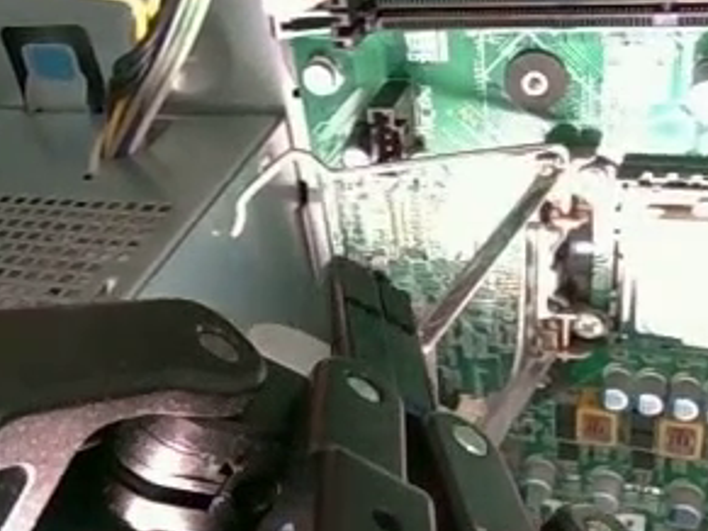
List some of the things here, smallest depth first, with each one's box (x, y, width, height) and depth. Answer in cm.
1. silver capacitor: [669, 375, 37, 49], 20.8 cm
2. silver capacitor: [635, 370, 32, 47], 21.2 cm
3. silver capacitor: [601, 365, 34, 49], 21.4 cm
4. silver capacitor: [664, 482, 42, 49], 23.0 cm
5. silver capacitor: [589, 468, 36, 46], 23.9 cm
6. silver capacitor: [523, 458, 34, 58], 24.4 cm

